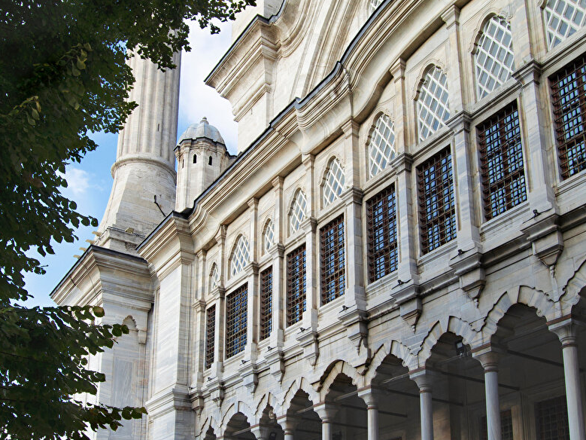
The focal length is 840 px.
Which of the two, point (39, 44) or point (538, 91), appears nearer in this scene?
point (39, 44)

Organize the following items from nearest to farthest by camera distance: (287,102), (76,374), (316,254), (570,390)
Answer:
(76,374)
(570,390)
(316,254)
(287,102)

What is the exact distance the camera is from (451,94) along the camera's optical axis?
1614 centimetres

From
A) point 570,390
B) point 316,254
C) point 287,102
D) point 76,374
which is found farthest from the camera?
point 287,102

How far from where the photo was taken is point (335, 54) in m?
23.5

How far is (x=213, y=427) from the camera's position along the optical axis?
22.7 m

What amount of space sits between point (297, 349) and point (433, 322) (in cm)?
495

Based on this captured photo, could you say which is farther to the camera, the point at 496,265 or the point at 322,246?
the point at 322,246

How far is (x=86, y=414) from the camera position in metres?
9.49

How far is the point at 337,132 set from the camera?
19.7 metres

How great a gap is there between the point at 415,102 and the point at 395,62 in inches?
45.2

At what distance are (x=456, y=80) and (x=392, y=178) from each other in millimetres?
2555

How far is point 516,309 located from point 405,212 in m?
3.57

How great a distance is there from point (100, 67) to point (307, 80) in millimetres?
13824

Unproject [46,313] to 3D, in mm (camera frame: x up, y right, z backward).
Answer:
(-1047, -2759, -9337)

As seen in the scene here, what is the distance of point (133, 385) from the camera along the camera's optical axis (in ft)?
89.4

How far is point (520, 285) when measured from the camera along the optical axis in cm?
1356

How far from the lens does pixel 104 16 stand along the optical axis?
10992mm

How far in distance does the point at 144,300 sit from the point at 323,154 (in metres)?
10.8

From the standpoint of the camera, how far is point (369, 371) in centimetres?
1685

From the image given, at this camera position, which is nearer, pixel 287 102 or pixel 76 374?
pixel 76 374

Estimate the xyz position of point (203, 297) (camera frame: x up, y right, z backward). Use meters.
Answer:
(-2.34, -2.69, -25.11)

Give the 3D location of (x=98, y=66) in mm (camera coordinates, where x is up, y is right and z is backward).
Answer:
(1968, -2504, -10740)
